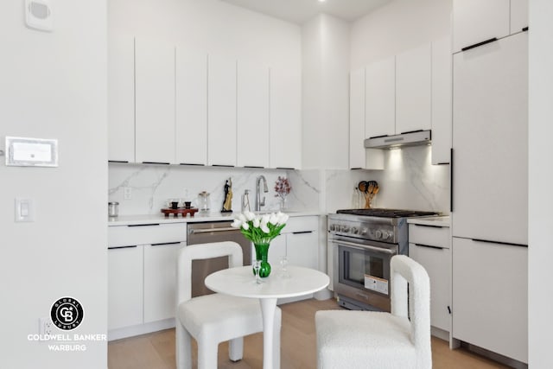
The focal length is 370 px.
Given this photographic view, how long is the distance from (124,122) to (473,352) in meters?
3.32

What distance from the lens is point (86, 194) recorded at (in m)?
1.97

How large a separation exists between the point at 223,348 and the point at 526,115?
2621mm

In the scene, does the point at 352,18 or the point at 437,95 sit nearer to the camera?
the point at 437,95

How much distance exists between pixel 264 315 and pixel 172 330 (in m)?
1.57

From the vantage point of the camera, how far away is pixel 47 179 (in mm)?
1878

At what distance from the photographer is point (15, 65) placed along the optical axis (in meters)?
1.80

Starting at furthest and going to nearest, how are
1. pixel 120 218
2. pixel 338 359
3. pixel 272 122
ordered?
pixel 272 122, pixel 120 218, pixel 338 359

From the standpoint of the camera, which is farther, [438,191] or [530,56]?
[438,191]

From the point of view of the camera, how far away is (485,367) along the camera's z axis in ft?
8.07

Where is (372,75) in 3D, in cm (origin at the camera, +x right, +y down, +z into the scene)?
(102, -115, 388)

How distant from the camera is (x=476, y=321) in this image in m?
2.58

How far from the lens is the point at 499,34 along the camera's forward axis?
246cm

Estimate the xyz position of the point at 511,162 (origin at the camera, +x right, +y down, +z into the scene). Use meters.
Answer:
(1.53, -0.15, 2.39)

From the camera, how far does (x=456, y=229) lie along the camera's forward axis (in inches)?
107

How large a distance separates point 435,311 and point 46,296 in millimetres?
2698

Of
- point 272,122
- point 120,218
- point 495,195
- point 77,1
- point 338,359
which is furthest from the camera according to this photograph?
point 272,122

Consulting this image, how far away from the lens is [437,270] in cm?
291

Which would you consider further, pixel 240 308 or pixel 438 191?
pixel 438 191

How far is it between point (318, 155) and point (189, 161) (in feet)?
4.54

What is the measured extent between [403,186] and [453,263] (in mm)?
1333

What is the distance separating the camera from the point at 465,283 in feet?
8.68

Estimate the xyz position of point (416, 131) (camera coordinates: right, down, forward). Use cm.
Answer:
(131, -49, 344)
